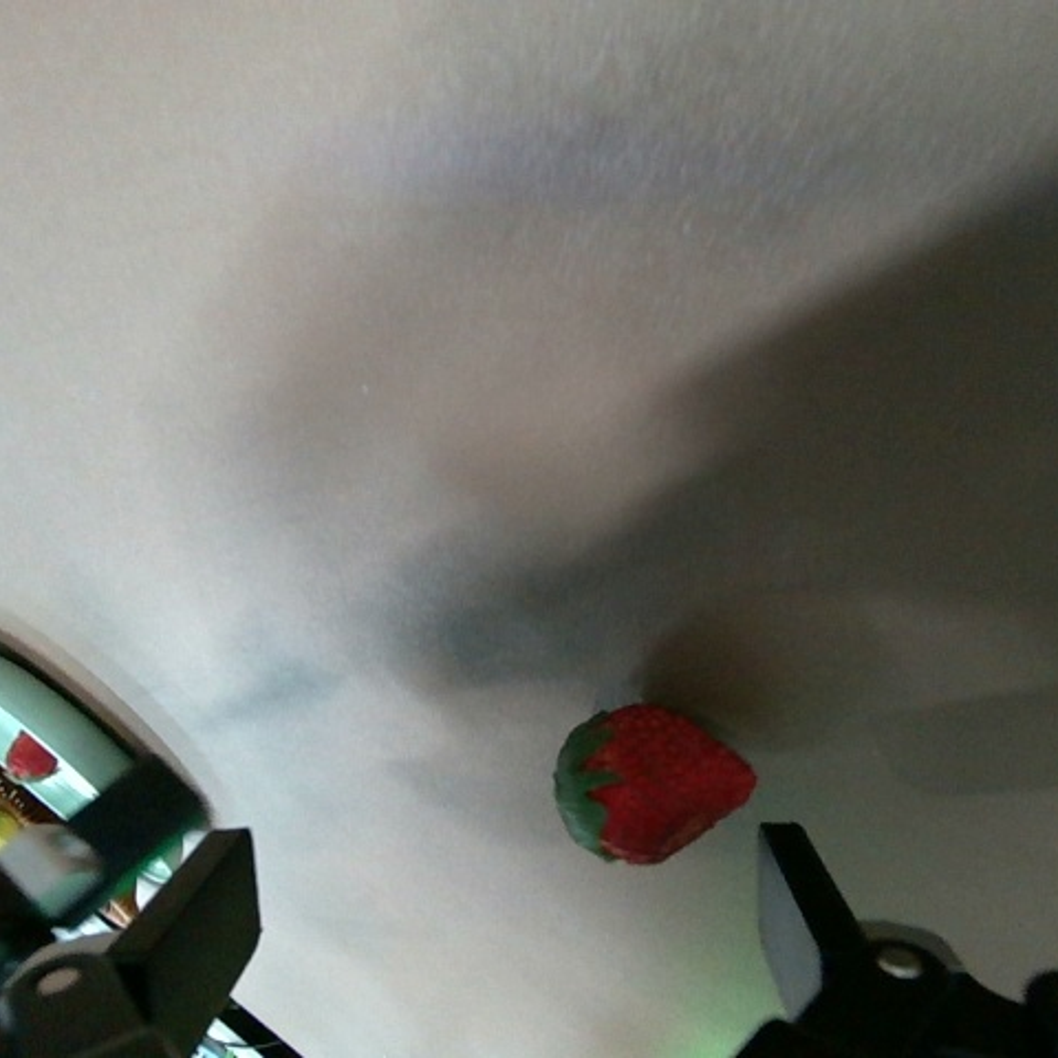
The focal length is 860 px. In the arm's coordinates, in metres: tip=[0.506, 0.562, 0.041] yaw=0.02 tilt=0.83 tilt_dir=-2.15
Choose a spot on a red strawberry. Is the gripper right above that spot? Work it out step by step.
Red strawberry: at (644, 781)
Going straight down, the gripper lands at: (561, 765)
Offset right in the picture ~ 0.018 m
Offset up in the picture ~ 0.008 m
Picture right, in the arm's axes = (cos(yaw), sin(yaw)) = (cos(0.02), sin(0.02)) = (1.000, 0.020)
Picture up, in the arm's axes = (-sin(yaw), cos(yaw)) = (-0.020, 1.000)
Move = offset right * picture right + offset up * picture up = 0.018 * (1.000, 0.020) + 0.008 * (-0.020, 1.000) = (0.018, 0.008) m
New position = tip + move = (0.506, 0.562) + (0.018, 0.008) = (0.524, 0.570) m
Length of the move = sqrt(0.018**2 + 0.008**2) = 0.01970 m
Lined up (within 0.02 m)? 0.01970 < 0.02, so yes
